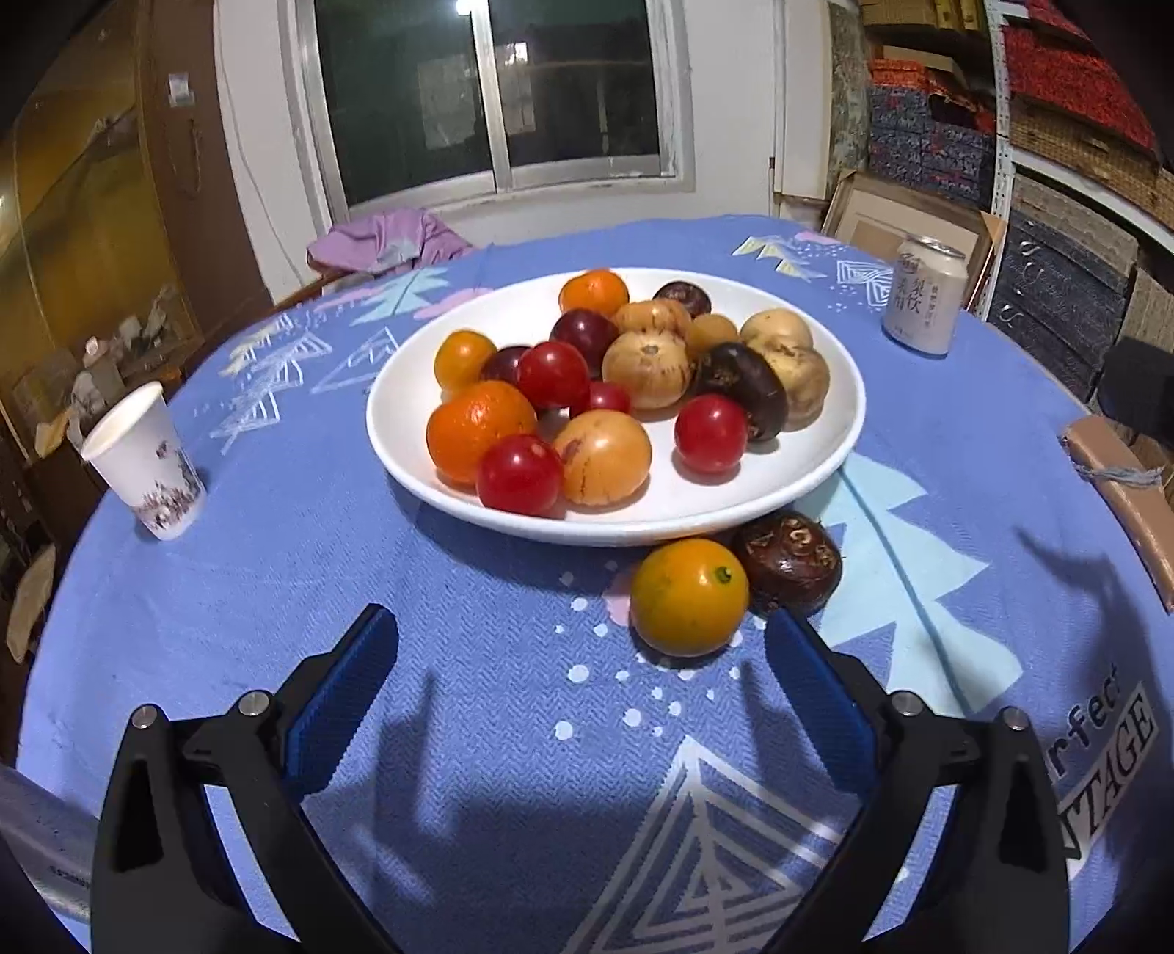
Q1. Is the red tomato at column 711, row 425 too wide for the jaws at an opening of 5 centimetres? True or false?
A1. False.

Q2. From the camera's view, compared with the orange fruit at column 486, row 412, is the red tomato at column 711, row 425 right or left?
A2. Right.

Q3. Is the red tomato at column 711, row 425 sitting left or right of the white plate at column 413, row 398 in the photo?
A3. Right.

